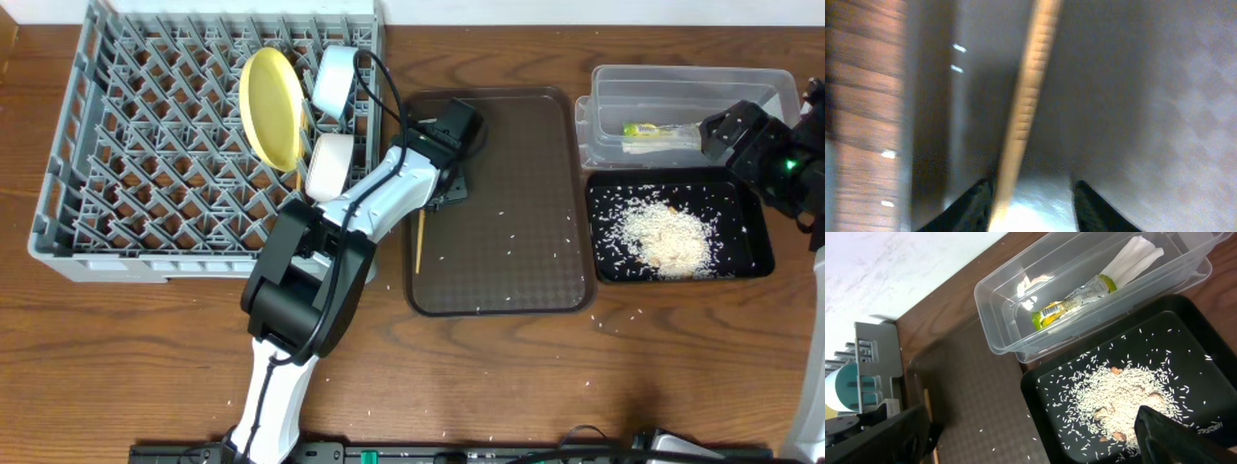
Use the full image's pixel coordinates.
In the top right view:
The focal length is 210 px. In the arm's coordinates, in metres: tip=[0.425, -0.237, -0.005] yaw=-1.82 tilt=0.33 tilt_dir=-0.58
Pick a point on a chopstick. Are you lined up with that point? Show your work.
Chopstick: pixel (1028, 96)
Where the gripper would land: (1030, 187)
Offset right in the picture ≈ -0.002 m
Offset up in the picture ≈ 0.043 m
Picture right, in the arm's axes = (cos(yaw), sin(yaw)) = (cos(-1.82), sin(-1.82)) = (-0.247, -0.969)
Picture up, in the arm's axes = (-sin(yaw), cos(yaw)) = (0.969, -0.247)
Move = offset right * picture right + offset up * picture up = -0.002 * (-0.247, -0.969) + 0.043 * (0.969, -0.247) = (0.042, -0.009) m
New position = tip + move = (0.425, -0.237) + (0.042, -0.009) = (0.467, -0.246) m
Distance to move = sqrt(0.042^2 + (-0.009)^2) = 0.043 m
Lined up (within 0.02 m)? 0.043 >= 0.02, so no
